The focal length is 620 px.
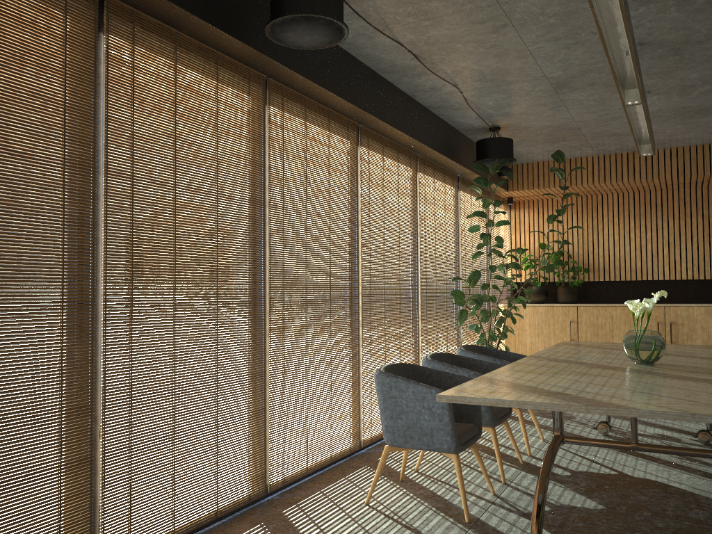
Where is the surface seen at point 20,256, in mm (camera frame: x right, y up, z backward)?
(-1533, 49, -2818)

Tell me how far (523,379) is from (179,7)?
116 inches

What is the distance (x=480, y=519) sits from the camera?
3.99 metres

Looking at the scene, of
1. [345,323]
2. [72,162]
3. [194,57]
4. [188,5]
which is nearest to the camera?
[72,162]

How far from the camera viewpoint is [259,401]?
14.6ft

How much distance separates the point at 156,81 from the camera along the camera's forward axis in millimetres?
3601

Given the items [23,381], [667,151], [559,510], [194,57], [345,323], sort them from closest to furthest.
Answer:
[23,381] < [194,57] < [559,510] < [345,323] < [667,151]

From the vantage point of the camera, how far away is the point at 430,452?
18.6 ft

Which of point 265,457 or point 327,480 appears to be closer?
point 265,457

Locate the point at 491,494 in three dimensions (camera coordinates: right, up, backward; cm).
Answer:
(98, -165, -448)

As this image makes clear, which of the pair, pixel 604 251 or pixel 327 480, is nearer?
pixel 327 480

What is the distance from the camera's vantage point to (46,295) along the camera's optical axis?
115 inches

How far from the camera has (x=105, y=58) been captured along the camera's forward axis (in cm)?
328

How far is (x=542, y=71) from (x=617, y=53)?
2.07 meters

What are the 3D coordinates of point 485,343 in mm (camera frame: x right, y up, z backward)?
(1773, -1051, -8432)

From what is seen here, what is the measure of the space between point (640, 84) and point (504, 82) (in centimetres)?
187

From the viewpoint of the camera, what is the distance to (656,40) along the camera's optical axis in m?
5.00

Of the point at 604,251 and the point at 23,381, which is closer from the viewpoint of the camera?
the point at 23,381

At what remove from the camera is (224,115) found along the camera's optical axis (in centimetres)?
411

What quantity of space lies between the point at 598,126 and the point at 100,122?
20.3ft

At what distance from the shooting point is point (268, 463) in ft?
14.7

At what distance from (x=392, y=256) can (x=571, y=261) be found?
16.8 ft

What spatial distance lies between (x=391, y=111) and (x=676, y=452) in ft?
12.6
